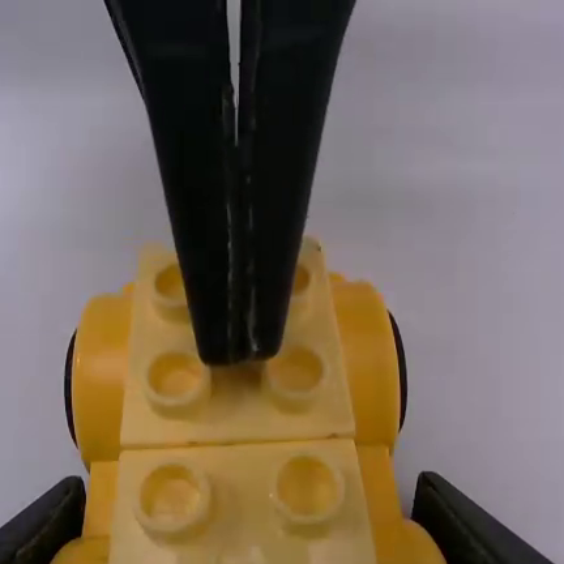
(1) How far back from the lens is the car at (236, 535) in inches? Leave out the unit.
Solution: 2.3
